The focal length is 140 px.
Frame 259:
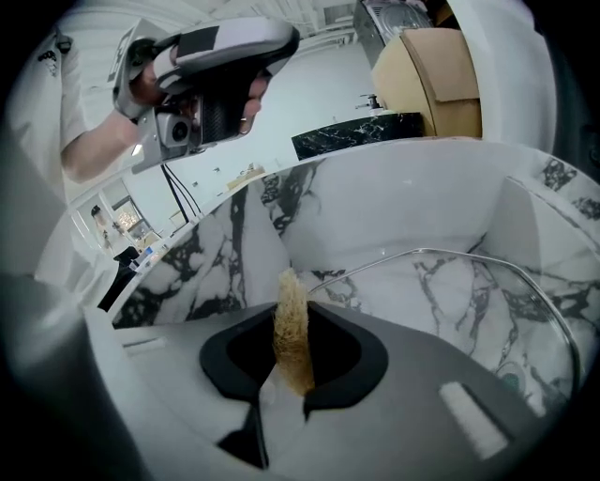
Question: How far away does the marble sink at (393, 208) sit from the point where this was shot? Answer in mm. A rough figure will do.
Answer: Approximately 136 mm.

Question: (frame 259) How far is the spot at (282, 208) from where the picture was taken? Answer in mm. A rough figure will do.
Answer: Approximately 166 mm.

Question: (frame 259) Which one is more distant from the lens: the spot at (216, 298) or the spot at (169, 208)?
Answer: The spot at (169, 208).

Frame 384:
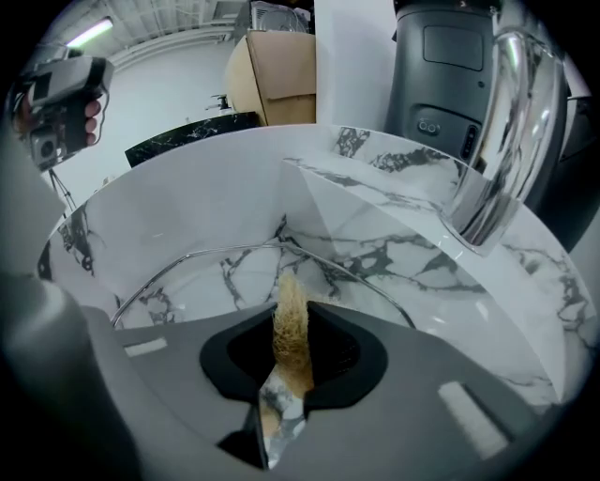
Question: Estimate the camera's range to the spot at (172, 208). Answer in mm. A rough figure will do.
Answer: Approximately 125 mm.

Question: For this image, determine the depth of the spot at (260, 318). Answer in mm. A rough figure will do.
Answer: Approximately 75 mm.

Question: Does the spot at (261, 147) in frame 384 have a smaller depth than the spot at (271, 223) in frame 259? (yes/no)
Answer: Yes.

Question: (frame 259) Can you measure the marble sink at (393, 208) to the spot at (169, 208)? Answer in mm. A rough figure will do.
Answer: Approximately 4393 mm.

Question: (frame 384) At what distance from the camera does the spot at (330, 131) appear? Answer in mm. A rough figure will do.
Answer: Approximately 176 mm.

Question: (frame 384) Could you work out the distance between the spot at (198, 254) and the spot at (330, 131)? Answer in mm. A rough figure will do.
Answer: Approximately 262 mm.

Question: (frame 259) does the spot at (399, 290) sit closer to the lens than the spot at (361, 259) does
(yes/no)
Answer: Yes.

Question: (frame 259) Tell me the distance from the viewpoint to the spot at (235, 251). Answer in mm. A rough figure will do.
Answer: Approximately 117 mm.

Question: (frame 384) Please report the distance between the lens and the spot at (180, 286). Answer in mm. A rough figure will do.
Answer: Approximately 170 mm.

